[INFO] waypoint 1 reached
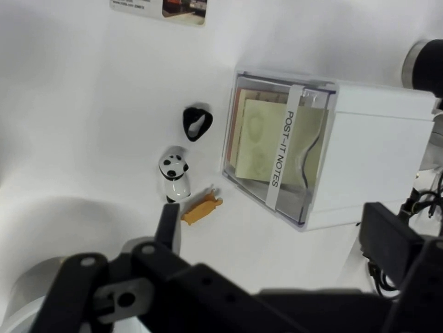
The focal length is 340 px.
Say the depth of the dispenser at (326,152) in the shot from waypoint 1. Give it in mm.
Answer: 231 millimeters
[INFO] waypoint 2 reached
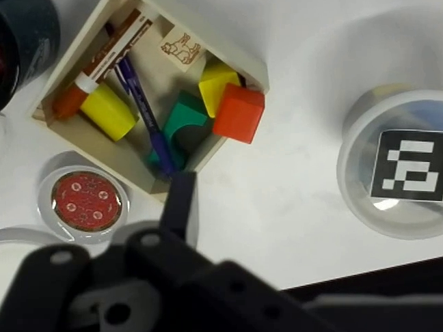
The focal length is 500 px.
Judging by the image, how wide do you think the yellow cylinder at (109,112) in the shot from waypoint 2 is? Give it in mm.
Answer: 29 millimeters
